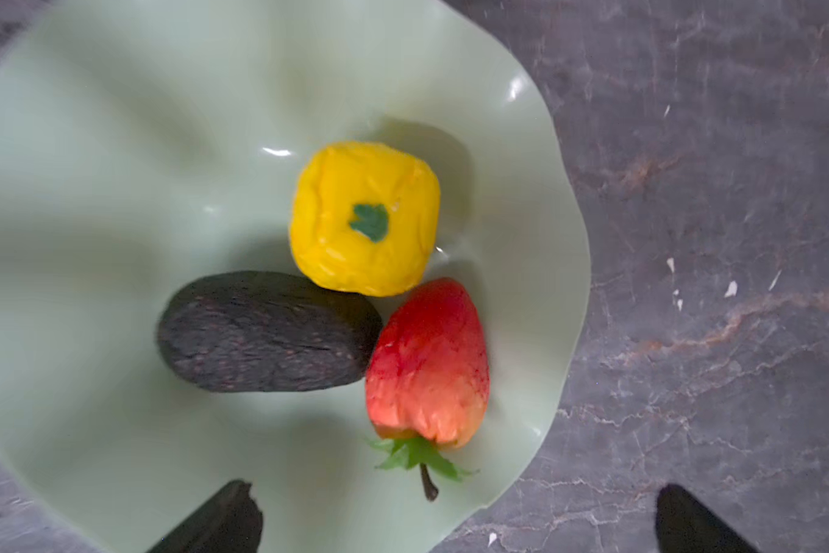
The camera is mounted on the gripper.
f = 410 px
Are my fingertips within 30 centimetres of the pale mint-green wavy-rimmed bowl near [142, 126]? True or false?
true
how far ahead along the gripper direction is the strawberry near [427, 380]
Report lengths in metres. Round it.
0.06 metres
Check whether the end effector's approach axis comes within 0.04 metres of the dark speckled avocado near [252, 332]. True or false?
false
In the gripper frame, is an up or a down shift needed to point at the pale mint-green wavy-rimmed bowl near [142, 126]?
up
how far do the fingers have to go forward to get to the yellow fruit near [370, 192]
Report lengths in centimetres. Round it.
8 centimetres
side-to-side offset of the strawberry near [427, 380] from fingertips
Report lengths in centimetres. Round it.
left 1 centimetre
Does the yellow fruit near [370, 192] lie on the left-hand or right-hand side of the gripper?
left
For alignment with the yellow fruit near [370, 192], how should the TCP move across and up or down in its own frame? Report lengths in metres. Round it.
left 0.03 metres, up 0.04 metres
